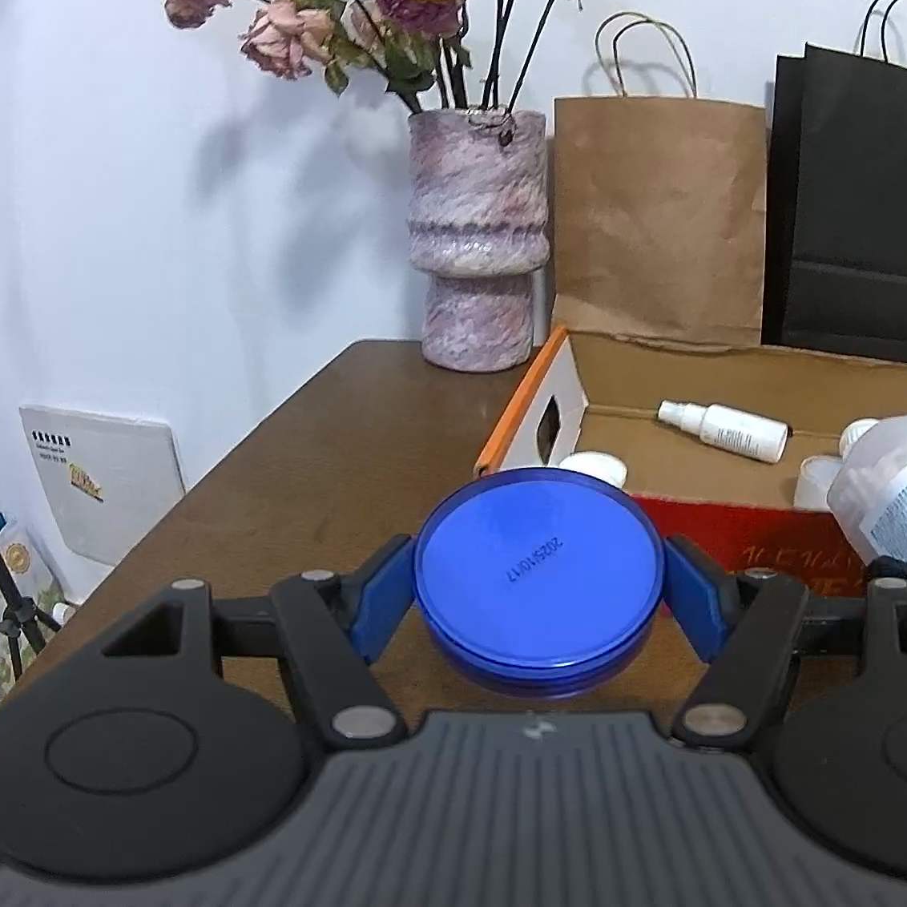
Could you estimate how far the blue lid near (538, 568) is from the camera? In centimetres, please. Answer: about 14.2 cm
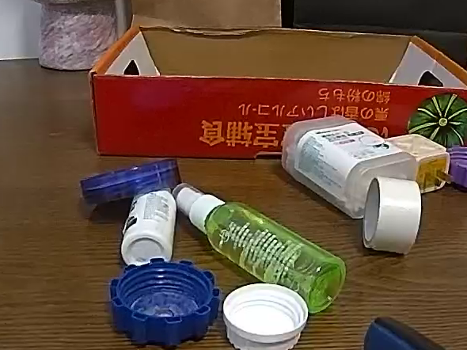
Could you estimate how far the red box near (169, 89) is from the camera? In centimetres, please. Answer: about 46.0 cm
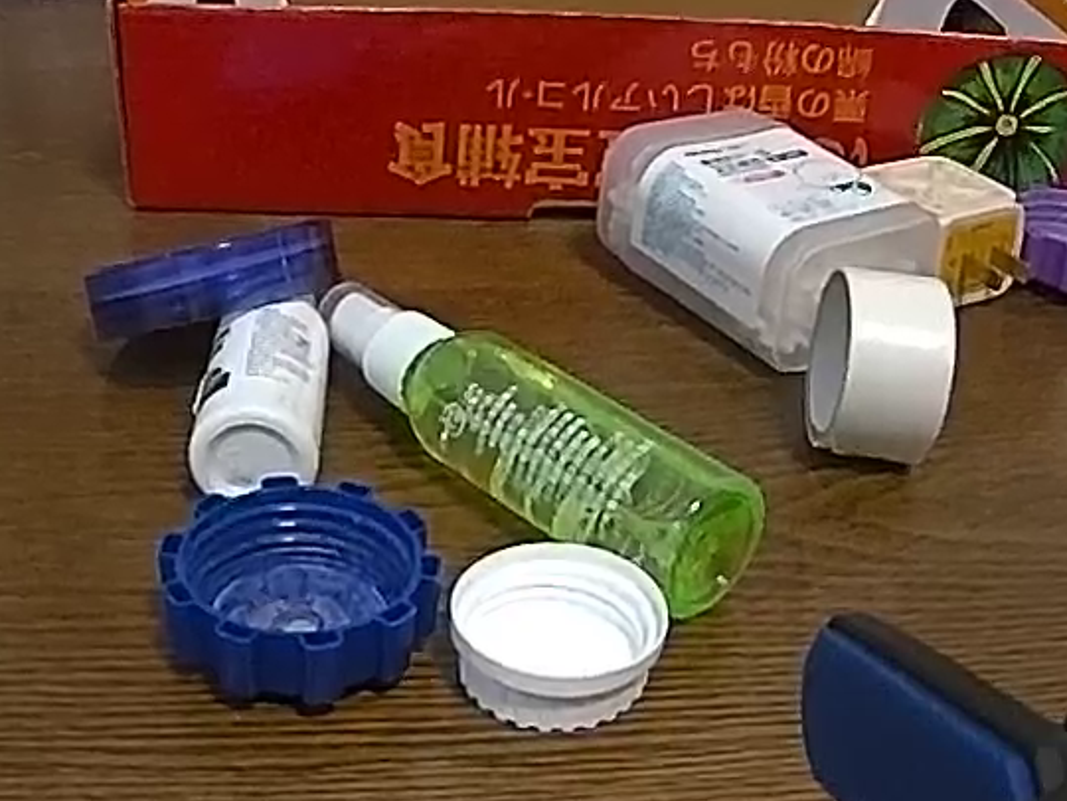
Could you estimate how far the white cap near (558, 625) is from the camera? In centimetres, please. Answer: about 26.4 cm
